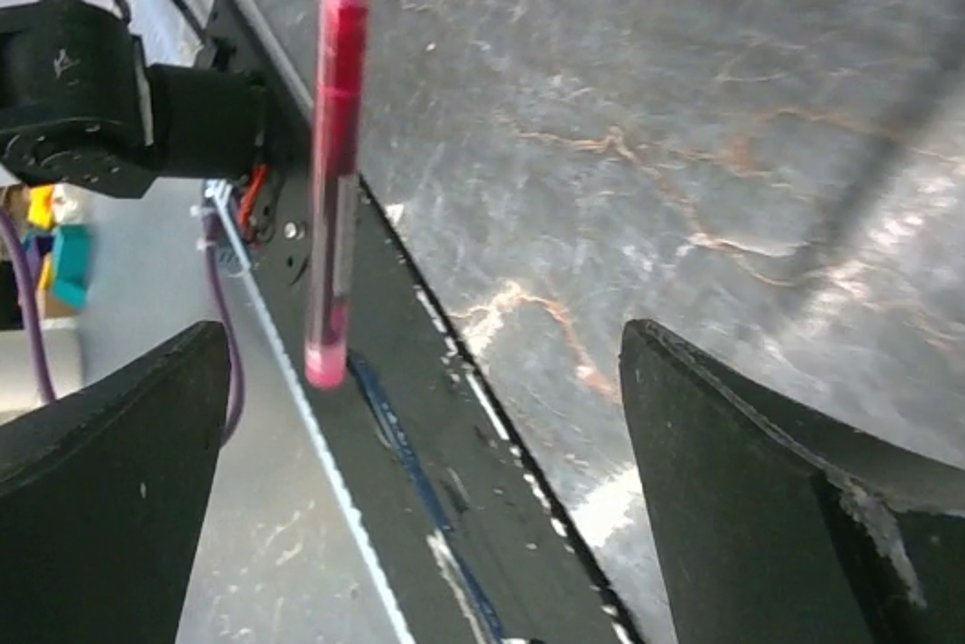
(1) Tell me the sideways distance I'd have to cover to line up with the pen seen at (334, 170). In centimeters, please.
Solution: The horizontal offset in the image from the tool tip to the pen seen at (334, 170) is 1.8 cm left.
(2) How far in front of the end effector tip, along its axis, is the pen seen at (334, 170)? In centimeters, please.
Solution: The fingertips would draw even with the pen seen at (334, 170) after a forward move of 3.0 cm.
